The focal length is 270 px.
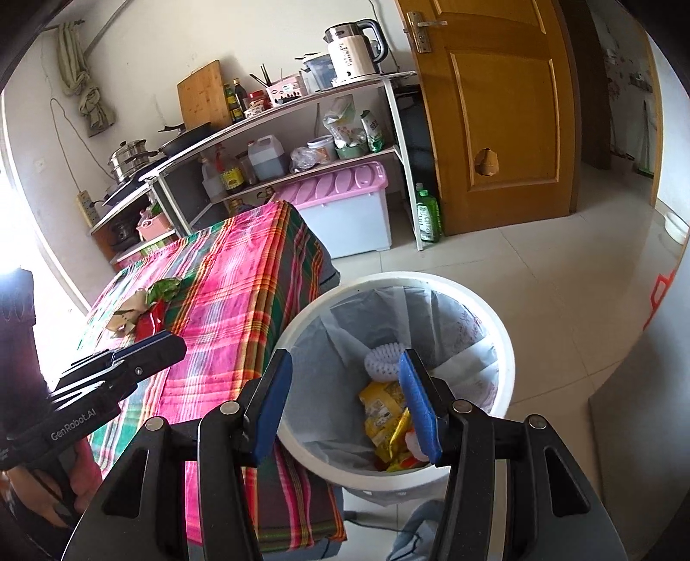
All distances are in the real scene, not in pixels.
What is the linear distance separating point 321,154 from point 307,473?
3.901ft

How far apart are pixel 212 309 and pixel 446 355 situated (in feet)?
1.01

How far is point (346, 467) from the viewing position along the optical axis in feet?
0.65

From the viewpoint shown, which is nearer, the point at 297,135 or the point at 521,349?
the point at 521,349

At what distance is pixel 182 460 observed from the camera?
60mm

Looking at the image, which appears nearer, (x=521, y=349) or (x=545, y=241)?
(x=521, y=349)

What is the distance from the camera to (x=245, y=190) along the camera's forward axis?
1215mm

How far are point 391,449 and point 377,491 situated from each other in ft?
0.46

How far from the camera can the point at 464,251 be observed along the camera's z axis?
3.360 ft

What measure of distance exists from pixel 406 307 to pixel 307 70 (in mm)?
1070

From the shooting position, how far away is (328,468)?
0.17 metres

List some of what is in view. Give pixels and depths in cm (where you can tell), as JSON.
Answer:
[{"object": "white trash bin", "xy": [496, 332], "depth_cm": 22.2}, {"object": "white foam net", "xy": [382, 358]}]

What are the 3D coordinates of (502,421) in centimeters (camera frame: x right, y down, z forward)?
(5.4, 4.4, 7.0)

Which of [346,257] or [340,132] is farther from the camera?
[346,257]

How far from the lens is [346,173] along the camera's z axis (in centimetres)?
113.0

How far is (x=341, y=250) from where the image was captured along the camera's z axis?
1171mm

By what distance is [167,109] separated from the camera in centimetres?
100.8

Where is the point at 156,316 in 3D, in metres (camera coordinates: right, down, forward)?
(-0.263, 0.036, 0.305)
